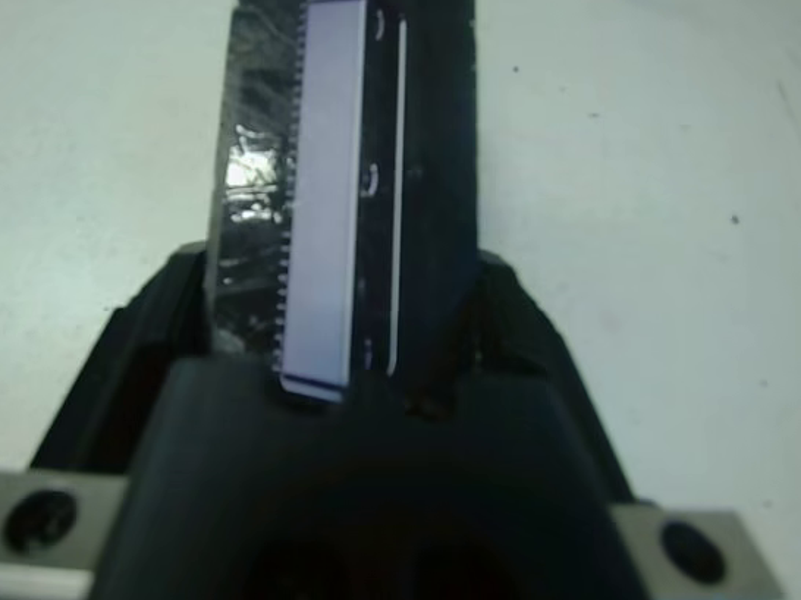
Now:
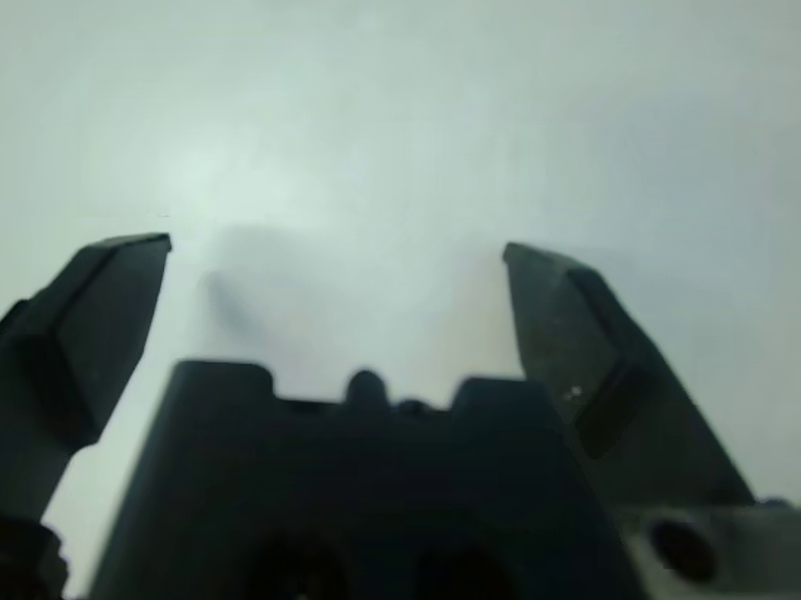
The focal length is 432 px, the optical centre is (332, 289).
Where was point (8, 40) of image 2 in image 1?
out of view
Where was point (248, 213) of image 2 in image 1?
out of view
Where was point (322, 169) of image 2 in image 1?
out of view
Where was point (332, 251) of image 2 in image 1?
out of view
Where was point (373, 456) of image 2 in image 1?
on the gripper
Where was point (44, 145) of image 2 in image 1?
out of view
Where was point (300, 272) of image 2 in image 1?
out of view
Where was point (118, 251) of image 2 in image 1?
on the gripper
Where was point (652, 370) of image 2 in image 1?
on the gripper
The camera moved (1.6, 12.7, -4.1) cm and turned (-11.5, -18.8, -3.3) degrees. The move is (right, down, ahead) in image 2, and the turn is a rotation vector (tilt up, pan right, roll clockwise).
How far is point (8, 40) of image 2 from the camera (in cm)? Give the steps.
Match in image 1: out of view, so can't triangulate
Depth ≈ 16.9 cm
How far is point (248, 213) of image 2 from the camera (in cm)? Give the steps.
Match in image 1: out of view, so can't triangulate
Depth ≈ 14.4 cm
